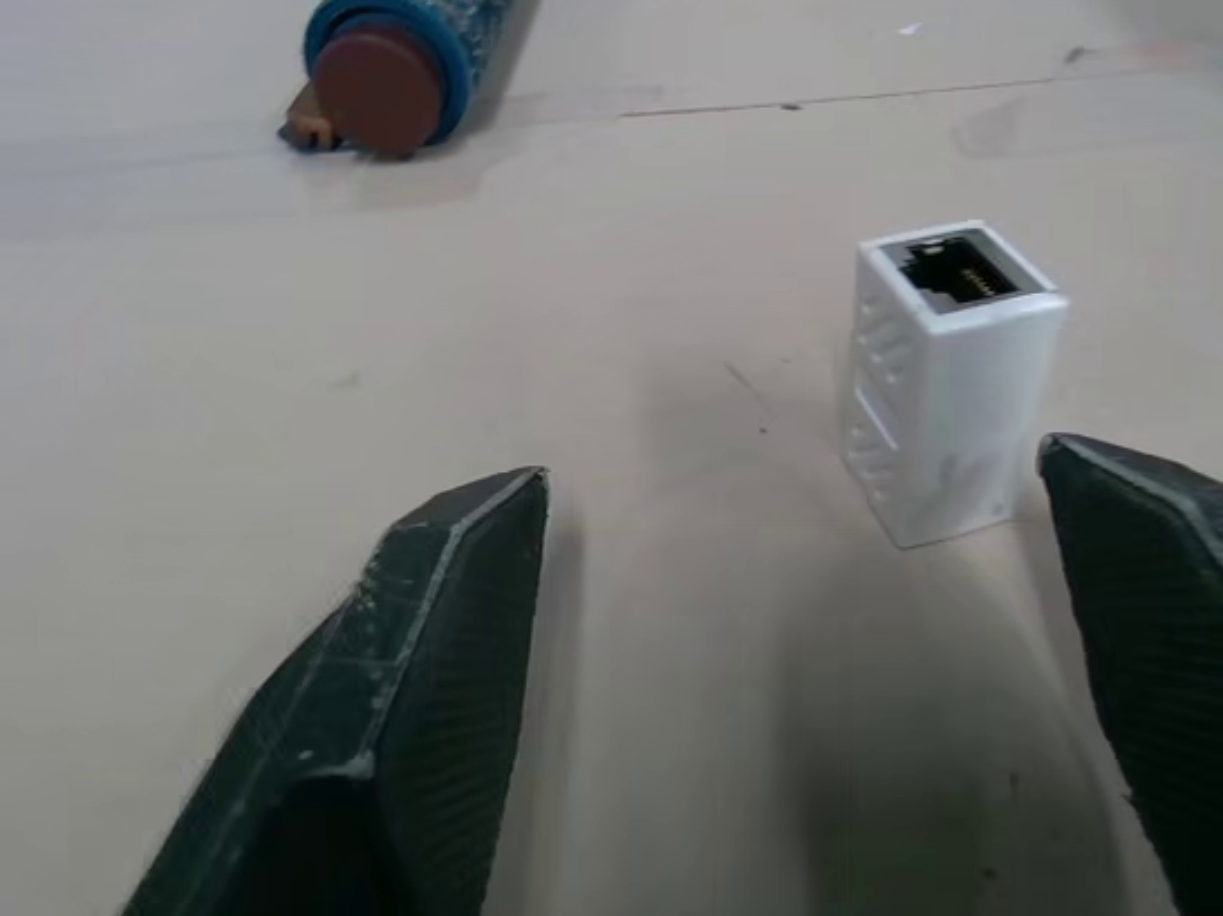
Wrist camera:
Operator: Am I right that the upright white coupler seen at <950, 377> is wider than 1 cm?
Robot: yes
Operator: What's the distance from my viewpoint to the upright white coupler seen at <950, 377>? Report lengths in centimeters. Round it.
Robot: 10
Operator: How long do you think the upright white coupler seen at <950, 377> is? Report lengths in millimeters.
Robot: 39
